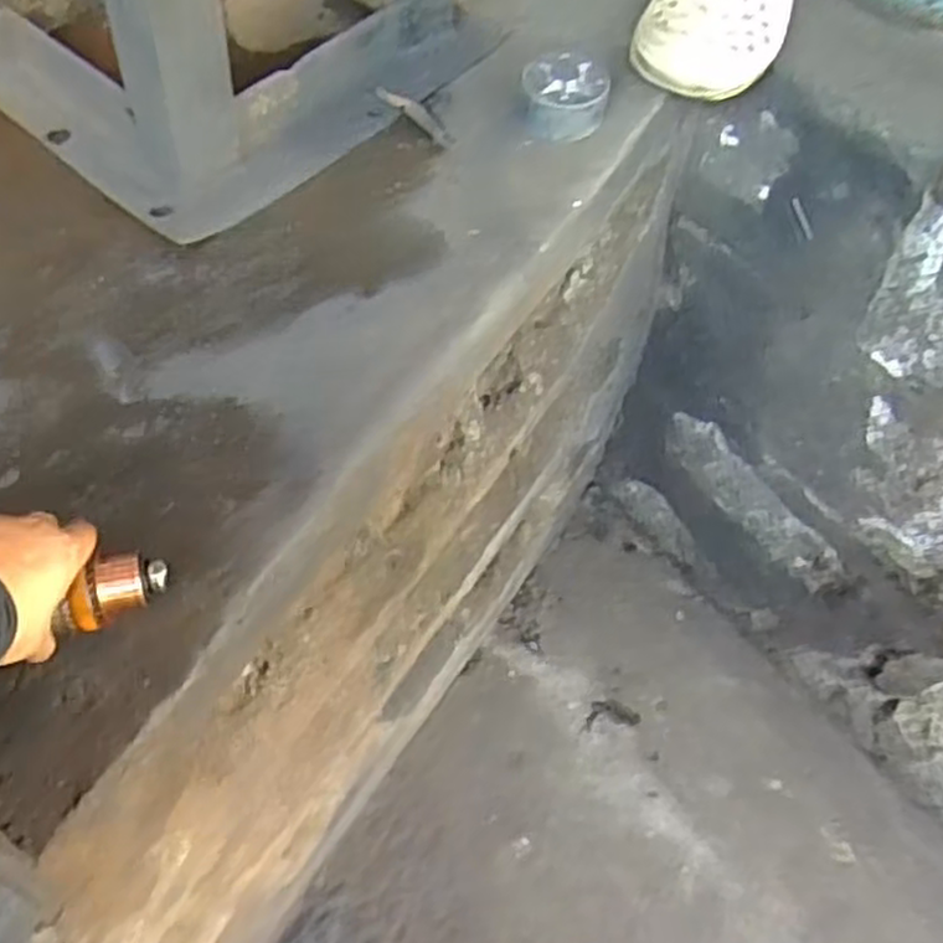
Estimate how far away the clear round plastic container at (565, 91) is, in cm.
82.3
